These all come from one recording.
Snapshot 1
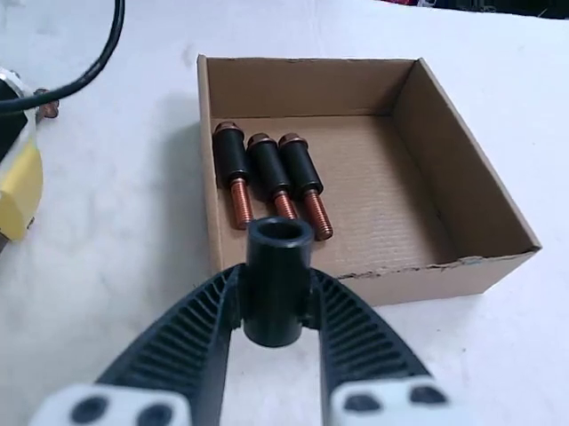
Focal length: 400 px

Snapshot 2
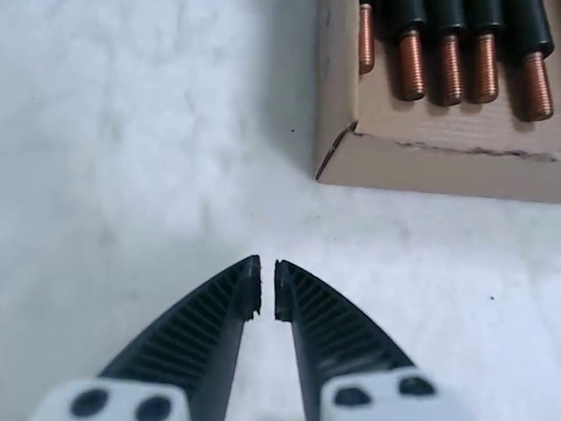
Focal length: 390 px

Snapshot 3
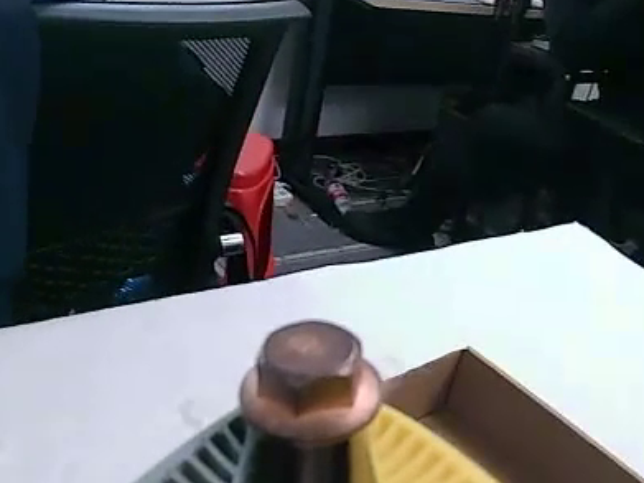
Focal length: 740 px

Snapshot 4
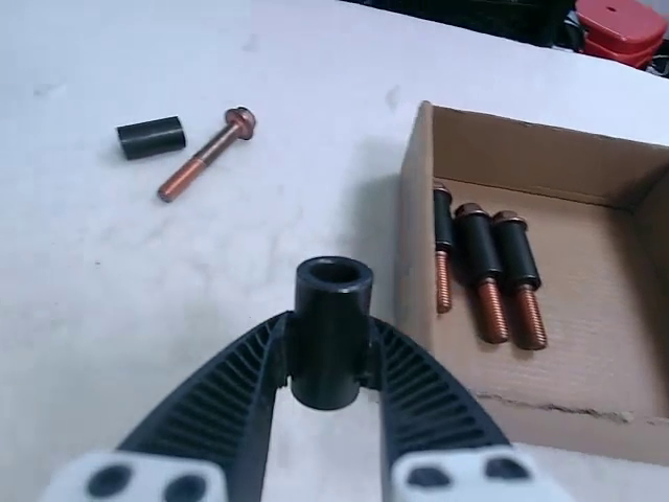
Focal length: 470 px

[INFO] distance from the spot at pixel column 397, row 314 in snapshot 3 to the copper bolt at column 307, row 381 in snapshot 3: 0.591 m
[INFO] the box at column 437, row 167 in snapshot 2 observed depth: 0.148 m
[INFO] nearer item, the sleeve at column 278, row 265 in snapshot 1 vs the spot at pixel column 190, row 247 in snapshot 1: the sleeve at column 278, row 265 in snapshot 1
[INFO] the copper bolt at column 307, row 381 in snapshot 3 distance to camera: 0.114 m
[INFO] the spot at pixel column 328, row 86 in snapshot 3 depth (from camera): 2.729 m
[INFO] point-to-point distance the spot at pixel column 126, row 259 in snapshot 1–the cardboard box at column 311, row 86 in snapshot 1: 0.167 m
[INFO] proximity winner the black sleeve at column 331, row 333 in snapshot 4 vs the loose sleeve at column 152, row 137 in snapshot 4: the black sleeve
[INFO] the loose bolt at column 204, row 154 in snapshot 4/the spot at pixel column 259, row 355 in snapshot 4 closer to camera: the spot at pixel column 259, row 355 in snapshot 4
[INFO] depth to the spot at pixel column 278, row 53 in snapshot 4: 0.355 m
